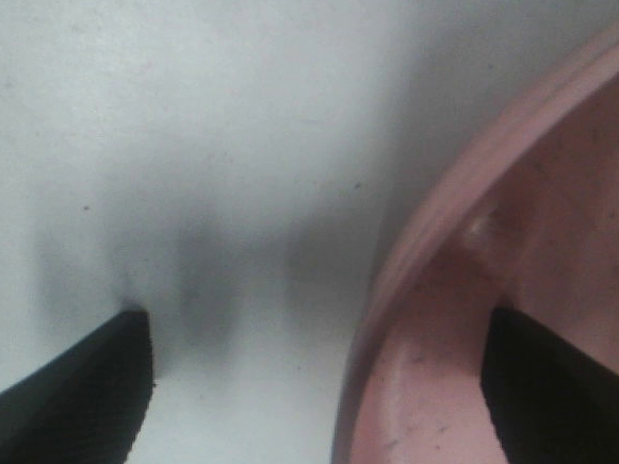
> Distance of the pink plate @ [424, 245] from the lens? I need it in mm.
About 110 mm from the camera.
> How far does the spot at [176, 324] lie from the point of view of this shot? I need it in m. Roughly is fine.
I'd estimate 0.12 m.
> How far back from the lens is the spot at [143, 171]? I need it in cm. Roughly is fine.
11 cm, roughly.
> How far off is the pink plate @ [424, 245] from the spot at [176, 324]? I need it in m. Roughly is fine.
I get 0.06 m.
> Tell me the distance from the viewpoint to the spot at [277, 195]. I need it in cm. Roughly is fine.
It's roughly 11 cm from the lens.
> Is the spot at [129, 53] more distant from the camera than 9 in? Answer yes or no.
No.
